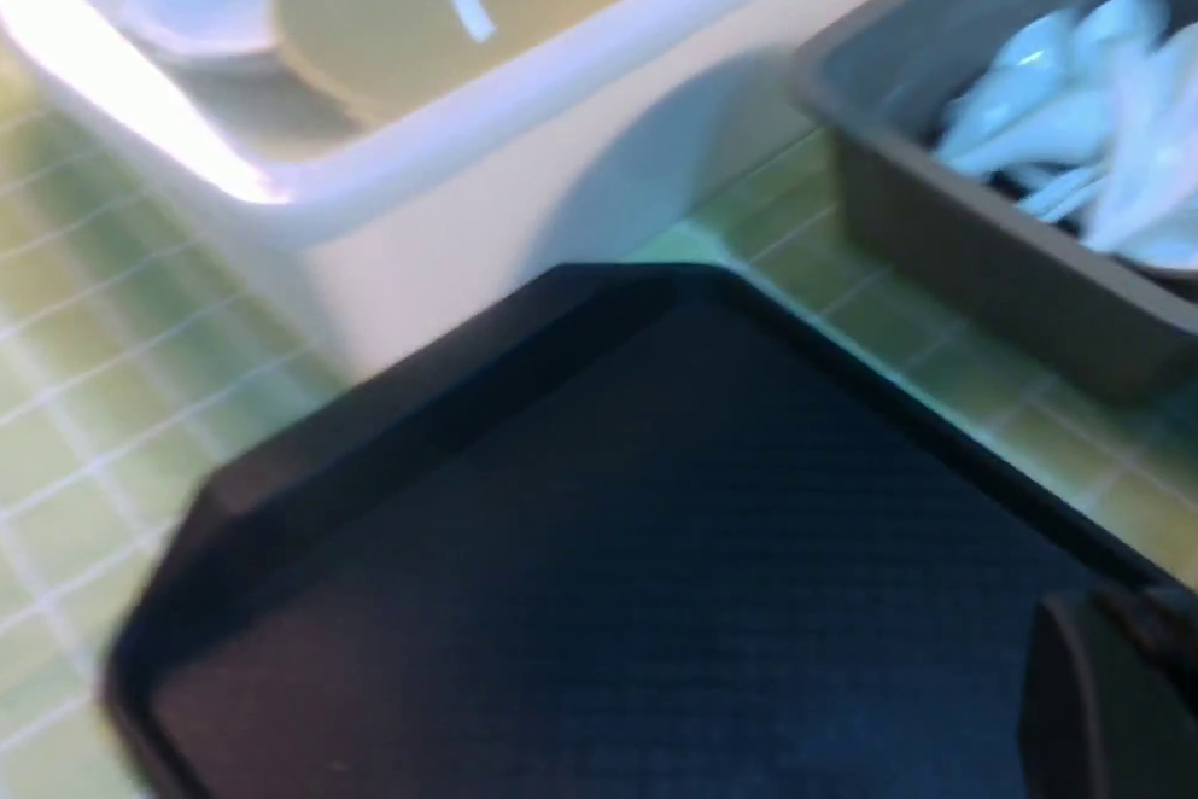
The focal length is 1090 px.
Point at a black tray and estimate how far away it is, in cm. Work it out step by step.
Position in the image: (624, 565)
Opposite edges: (179, 532), (1105, 532)
Size in the image = 1105 - 179 = 926 px
True size ≈ 32.8 cm
Distance = focal length × true size / size in the image = 1090 × 32.8 / 926 = 38.6 cm
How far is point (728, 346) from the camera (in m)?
0.473
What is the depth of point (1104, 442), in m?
0.445
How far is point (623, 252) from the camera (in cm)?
51.3
